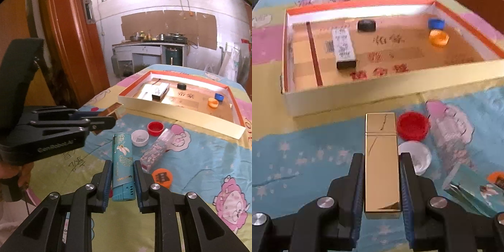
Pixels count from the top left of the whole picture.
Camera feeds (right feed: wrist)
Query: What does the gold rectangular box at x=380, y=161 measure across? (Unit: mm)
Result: Looks like 17 millimetres.
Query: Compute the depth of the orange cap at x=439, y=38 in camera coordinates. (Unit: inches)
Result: Roughly 12.8 inches from the viewpoint.
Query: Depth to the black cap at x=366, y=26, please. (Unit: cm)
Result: Maybe 33.2 centimetres.
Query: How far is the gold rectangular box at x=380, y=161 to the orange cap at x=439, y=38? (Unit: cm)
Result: roughly 26.5 centimetres
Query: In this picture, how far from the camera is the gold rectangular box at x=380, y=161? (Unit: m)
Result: Looks like 0.111 metres.
